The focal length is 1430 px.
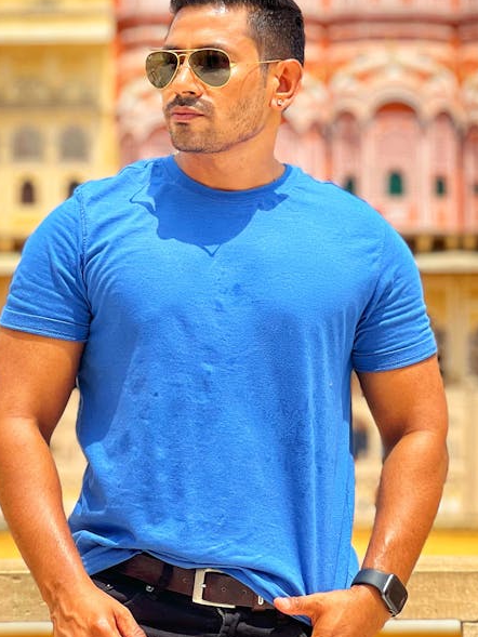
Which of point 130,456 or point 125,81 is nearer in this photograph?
point 130,456

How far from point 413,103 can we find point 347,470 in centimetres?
1923

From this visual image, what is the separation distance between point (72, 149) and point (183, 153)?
1921 cm

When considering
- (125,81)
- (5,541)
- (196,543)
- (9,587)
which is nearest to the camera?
(196,543)

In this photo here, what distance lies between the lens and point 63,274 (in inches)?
92.7

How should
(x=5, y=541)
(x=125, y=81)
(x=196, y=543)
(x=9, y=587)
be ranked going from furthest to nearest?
(x=125, y=81) → (x=5, y=541) → (x=9, y=587) → (x=196, y=543)

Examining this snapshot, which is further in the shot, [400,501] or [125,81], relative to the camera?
[125,81]

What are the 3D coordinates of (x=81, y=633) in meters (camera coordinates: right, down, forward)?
(-0.25, 0.49, 2.24)

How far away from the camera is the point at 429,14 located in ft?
70.7

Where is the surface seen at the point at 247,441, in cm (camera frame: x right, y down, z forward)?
(1, 20, 233)

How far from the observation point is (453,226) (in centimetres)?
2121

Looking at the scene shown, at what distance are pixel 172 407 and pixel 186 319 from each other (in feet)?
0.48

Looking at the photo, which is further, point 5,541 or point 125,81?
point 125,81

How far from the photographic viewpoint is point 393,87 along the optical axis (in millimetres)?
21195

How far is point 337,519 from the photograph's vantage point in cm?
242

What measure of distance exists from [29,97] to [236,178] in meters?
19.5

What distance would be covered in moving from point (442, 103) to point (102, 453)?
19.5 metres

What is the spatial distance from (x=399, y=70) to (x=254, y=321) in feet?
63.8

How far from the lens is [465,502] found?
465 inches

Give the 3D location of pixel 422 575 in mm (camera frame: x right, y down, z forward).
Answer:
(396, 557, 3135)

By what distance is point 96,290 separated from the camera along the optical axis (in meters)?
2.34

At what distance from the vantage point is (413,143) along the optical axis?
21288 mm

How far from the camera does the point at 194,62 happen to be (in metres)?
2.40
